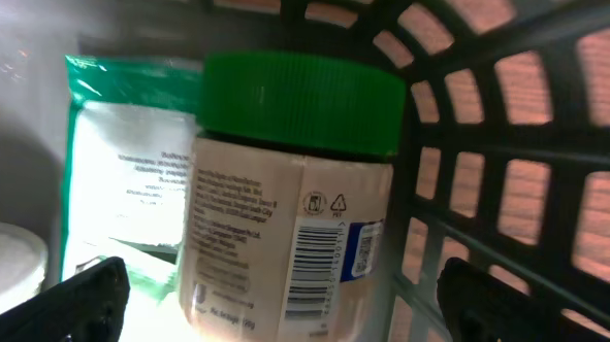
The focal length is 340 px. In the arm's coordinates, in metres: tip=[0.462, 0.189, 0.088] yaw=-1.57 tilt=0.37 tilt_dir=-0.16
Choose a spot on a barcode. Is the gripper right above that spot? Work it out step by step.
Barcode: pixel (305, 270)
Where the gripper would land: (278, 275)
Gap right in the picture ≈ 0.006 m
Gap up in the picture ≈ 0.006 m
Picture right, in the arm's axes = (cos(yaw), sin(yaw)) = (cos(-1.57), sin(-1.57)) = (0.001, -1.000)
Picture up, in the arm's axes = (-sin(yaw), cos(yaw)) = (1.000, 0.001)
Move = gap right × picture right + gap up × picture up = 0.006 × (0.001, -1.000) + 0.006 × (1.000, 0.001) = (0.006, -0.006) m
New position = tip + move = (0.462, 0.189) + (0.006, -0.006) = (0.468, 0.183) m
Distance to move = √(0.006² + (-0.006)²) = 0.008 m
Lined up (within 0.02 m)? 0.008 < 0.02, so yes
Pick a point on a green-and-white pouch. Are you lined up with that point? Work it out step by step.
Green-and-white pouch: pixel (131, 167)
Where the gripper would land: (278, 275)
Gap right in the picture ≈ -0.059 m
Gap up in the picture ≈ 0.025 m
Picture right, in the arm's axes = (cos(yaw), sin(yaw)) = (cos(-1.57), sin(-1.57)) = (0.001, -1.000)
Picture up, in the arm's axes = (-sin(yaw), cos(yaw)) = (1.000, 0.001)
Move = gap right × picture right + gap up × picture up = -0.059 × (0.001, -1.000) + 0.025 × (1.000, 0.001) = (0.025, 0.059) m
New position = tip + move = (0.462, 0.189) + (0.025, 0.059) = (0.487, 0.248) m
Distance to move = √(0.025² + 0.059²) = 0.064 m
Lined up (within 0.02 m)? 0.064 ≥ 0.02, so no
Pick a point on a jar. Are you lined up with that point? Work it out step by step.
Jar: pixel (295, 208)
Where the gripper would land: (278, 275)
Gap right in the picture ≈ 0.003 m
Gap up in the picture ≈ 0.022 m
Picture right, in the arm's axes = (cos(yaw), sin(yaw)) = (cos(-1.57), sin(-1.57)) = (0.001, -1.000)
Picture up, in the arm's axes = (-sin(yaw), cos(yaw)) = (1.000, 0.001)
Move = gap right × picture right + gap up × picture up = 0.003 × (0.001, -1.000) + 0.022 × (1.000, 0.001) = (0.022, -0.003) m
New position = tip + move = (0.462, 0.189) + (0.022, -0.003) = (0.484, 0.186) m
Distance to move = √(0.022² + (-0.003)²) = 0.022 m
Lined up (within 0.02 m)? 0.022 ≥ 0.02, so no
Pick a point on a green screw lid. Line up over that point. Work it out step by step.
Green screw lid: pixel (300, 101)
Where the gripper would land: (278, 275)
Gap right in the picture ≈ 0.004 m
Gap up in the picture ≈ 0.048 m
Picture right, in the arm's axes = (cos(yaw), sin(yaw)) = (cos(-1.57), sin(-1.57)) = (0.001, -1.000)
Picture up, in the arm's axes = (-sin(yaw), cos(yaw)) = (1.000, 0.001)
Move = gap right × picture right + gap up × picture up = 0.004 × (0.001, -1.000) + 0.048 × (1.000, 0.001) = (0.048, -0.004) m
New position = tip + move = (0.462, 0.189) + (0.048, -0.004) = (0.510, 0.185) m
Distance to move = √(0.048² + (-0.004)²) = 0.048 m
Lined up before moving (within 0.02 m)? 0.048 ≥ 0.02, so no
